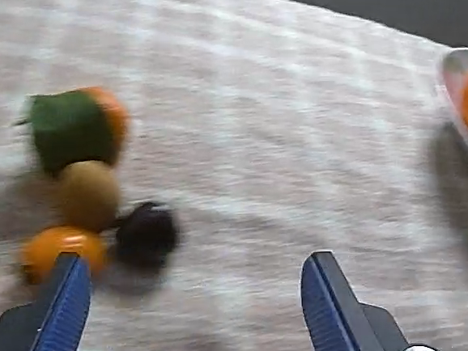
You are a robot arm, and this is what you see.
Input: The dark fruit at x=149, y=230: how wide? Tell me briefly.
Output: About 0.9 inches, judging by the image.
Input: How far away from the viewer does the small orange-green fruit at x=41, y=248 sit? Tell me briefly.
Output: Around 6.2 inches.
Input: Range to the dark fruit at x=149, y=230? Tell me briefly.
Output: Estimated at 7.0 inches.
